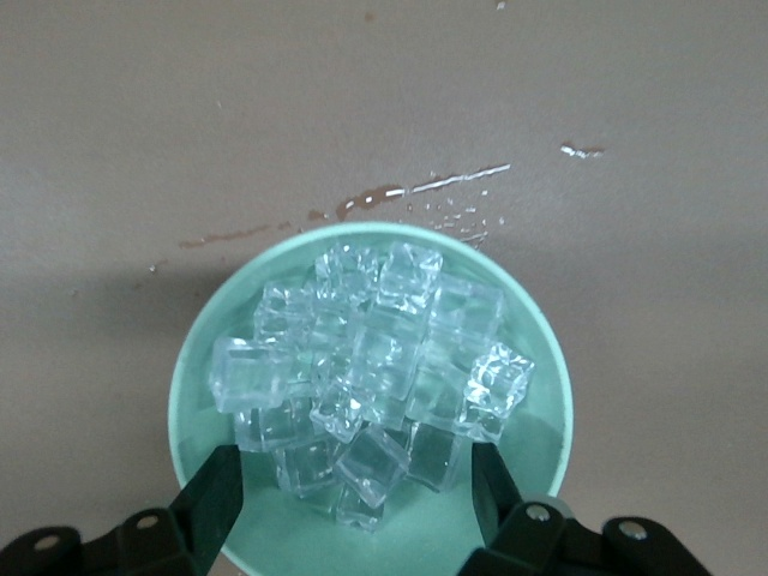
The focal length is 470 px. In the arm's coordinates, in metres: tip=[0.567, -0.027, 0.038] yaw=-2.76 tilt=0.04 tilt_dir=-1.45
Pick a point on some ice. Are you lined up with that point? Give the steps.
Ice: at (366, 384)
Where the gripper would land: (357, 441)
Error right in the image ~ 0.004 m
Error up in the image ~ 0.022 m
Image right, in the arm's axes = (cos(yaw), sin(yaw)) = (cos(-2.76), sin(-2.76)) = (-0.928, -0.372)
Image up, in the arm's axes = (-sin(yaw), cos(yaw)) = (0.372, -0.928)
Move = error right * image right + error up * image up = 0.004 * (-0.928, -0.372) + 0.022 * (0.372, -0.928) = (0.004, -0.022) m
Target = tip + move = (0.567, -0.027) + (0.004, -0.022) = (0.571, -0.049) m
Distance to move = sqrt(0.004**2 + (-0.022)**2) = 0.022 m
Lined up (within 0.02 m)? 0.022 >= 0.02, so no
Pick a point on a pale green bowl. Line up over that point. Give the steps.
Pale green bowl: at (193, 361)
Where the gripper would land: (357, 441)
Error right in the image ~ -0.053 m
Error up in the image ~ 0.037 m
Image right, in the arm's axes = (cos(yaw), sin(yaw)) = (cos(-2.76), sin(-2.76)) = (-0.928, -0.372)
Image up, in the arm's axes = (-sin(yaw), cos(yaw)) = (0.372, -0.928)
Move = error right * image right + error up * image up = -0.053 * (-0.928, -0.372) + 0.037 * (0.372, -0.928) = (0.063, -0.015) m
Target = tip + move = (0.567, -0.027) + (0.063, -0.015) = (0.630, -0.042) m
Distance to move = sqrt(0.063**2 + (-0.015)**2) = 0.065 m
Already lined up (within 0.02 m)? 0.065 >= 0.02, so no
